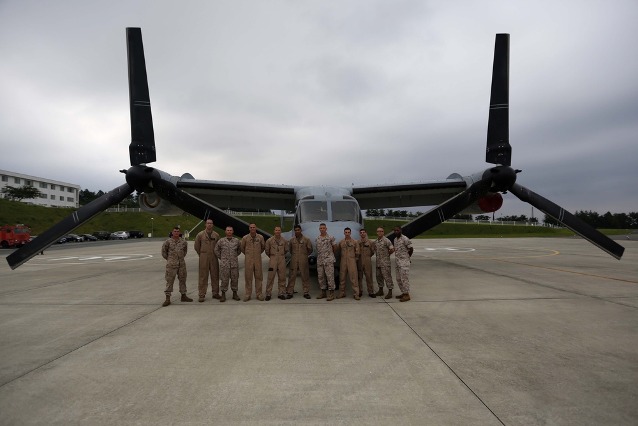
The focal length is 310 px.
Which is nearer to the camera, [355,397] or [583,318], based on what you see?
[355,397]

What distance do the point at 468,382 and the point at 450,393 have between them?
0.31 meters

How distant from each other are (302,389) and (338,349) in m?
1.08

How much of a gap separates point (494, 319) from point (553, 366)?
175 cm

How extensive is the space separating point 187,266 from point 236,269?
24.4ft

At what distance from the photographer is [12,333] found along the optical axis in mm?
4633

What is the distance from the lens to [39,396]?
285 cm

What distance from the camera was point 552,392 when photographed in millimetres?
2848

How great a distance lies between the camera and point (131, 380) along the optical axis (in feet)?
10.3

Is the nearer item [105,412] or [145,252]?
[105,412]

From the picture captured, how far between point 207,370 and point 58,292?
6616mm

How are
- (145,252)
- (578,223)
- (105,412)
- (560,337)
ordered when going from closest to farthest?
(105,412)
(560,337)
(578,223)
(145,252)

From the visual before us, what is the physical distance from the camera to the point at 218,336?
441 centimetres

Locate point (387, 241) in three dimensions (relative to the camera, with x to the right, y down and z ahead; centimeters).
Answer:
(153, 63, 697)

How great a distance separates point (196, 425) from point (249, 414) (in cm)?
40

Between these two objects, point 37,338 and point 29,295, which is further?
point 29,295

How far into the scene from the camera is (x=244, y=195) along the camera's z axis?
1266 cm

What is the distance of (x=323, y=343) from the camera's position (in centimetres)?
414

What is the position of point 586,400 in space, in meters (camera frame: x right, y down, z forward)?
(2.31, 1.61, 2.70)

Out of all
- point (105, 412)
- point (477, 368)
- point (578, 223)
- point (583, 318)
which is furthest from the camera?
point (578, 223)

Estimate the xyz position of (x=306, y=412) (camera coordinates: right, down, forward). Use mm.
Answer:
(-103, 1645, 2584)

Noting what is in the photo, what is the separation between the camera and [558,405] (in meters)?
2.63

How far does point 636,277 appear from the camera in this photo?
9062 millimetres
